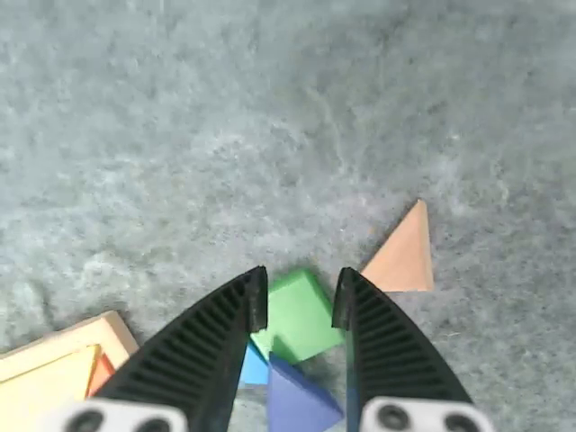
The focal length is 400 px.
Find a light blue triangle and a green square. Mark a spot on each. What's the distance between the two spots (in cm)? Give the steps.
Light blue triangle: pixel (255, 368), depth ≈ 17.6 cm
Green square: pixel (299, 332), depth ≈ 17.2 cm
Difference in the image plane ≈ 2.5 cm
Depth difference = 17.6 - 17.2 = 0.4 cm
Total distance = √(difference in the image plane² + depth difference²) = √(2.5² + 0.4²) = 2.5 cm
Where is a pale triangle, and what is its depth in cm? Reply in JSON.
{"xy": [32, 393], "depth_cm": 19.5}
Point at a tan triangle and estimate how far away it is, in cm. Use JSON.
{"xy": [400, 267], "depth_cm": 16.2}
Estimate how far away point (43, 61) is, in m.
0.162
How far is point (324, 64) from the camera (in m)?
0.151
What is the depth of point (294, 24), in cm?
14.8
